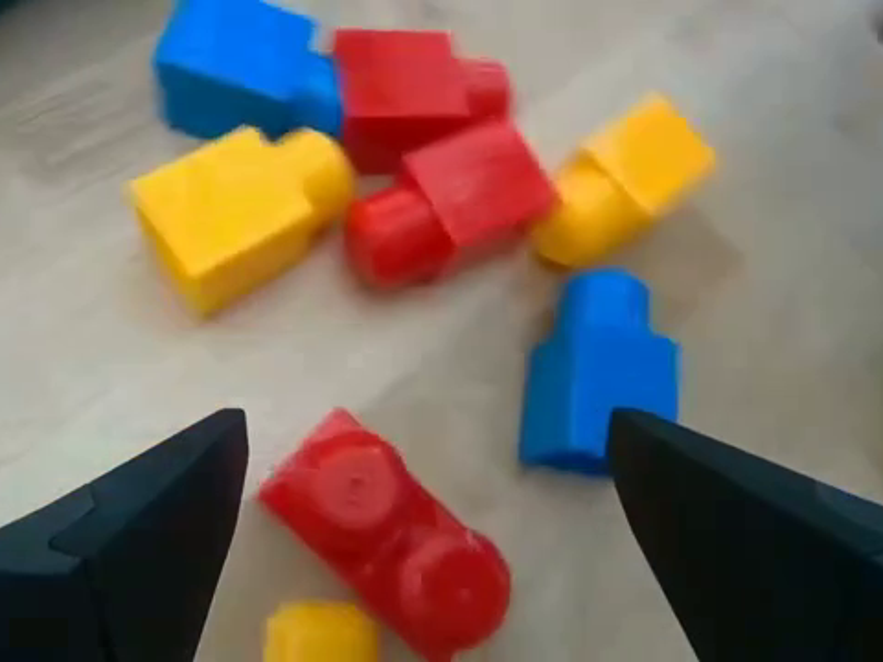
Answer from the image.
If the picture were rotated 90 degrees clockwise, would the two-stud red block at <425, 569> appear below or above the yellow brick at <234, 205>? Below.
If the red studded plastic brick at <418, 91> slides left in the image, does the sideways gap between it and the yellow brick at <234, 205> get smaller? Yes.
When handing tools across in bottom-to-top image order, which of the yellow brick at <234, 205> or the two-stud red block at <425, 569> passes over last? The yellow brick.
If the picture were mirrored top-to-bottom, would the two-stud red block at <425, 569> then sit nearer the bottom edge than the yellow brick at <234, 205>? No.
